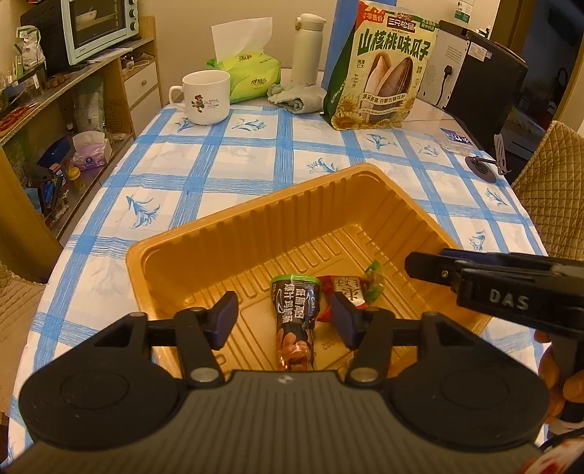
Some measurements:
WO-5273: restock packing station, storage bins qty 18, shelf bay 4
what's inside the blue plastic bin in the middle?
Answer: The bin is orange, not blue; it holds a few small packaged items.
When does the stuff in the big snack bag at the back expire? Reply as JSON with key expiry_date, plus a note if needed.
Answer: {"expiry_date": null, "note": "can't tell from the photo"}
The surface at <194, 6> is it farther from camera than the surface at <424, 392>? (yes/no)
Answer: yes
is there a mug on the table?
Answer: Yes, near the back left.
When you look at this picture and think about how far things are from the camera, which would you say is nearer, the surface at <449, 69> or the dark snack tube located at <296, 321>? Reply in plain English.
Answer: Looks like the dark snack tube located at <296, 321>.
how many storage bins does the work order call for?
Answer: 18 bins
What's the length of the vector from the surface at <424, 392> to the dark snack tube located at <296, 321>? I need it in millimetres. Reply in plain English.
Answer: It's about 171 millimetres.
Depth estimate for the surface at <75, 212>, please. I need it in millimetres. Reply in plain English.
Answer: Maybe 677 millimetres.
